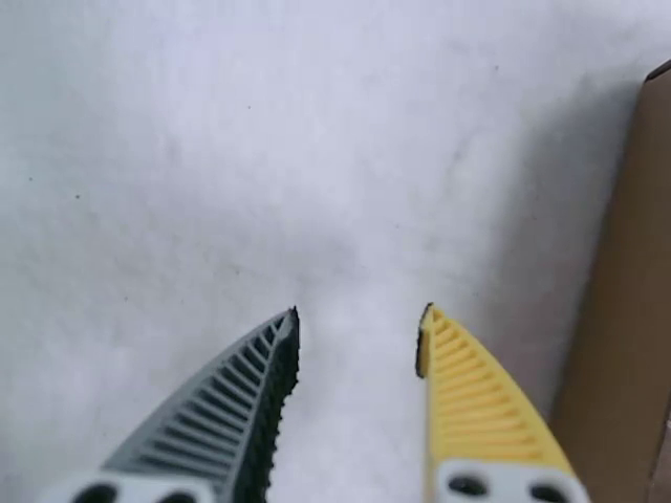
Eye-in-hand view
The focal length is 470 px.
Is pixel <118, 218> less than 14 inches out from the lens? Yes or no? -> Yes
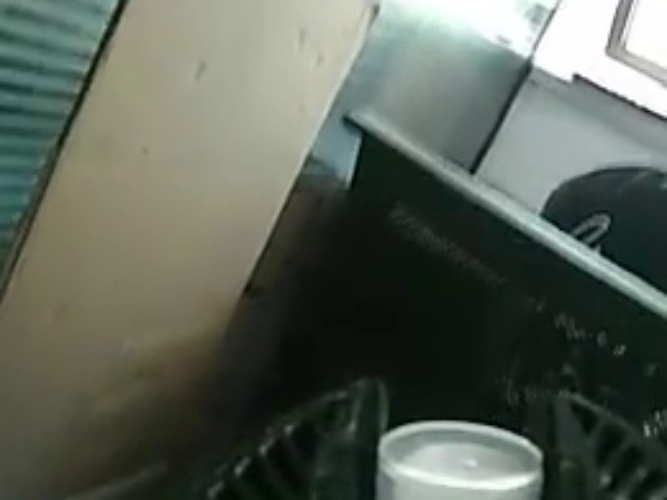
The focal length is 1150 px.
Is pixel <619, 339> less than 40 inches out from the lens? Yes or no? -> Yes
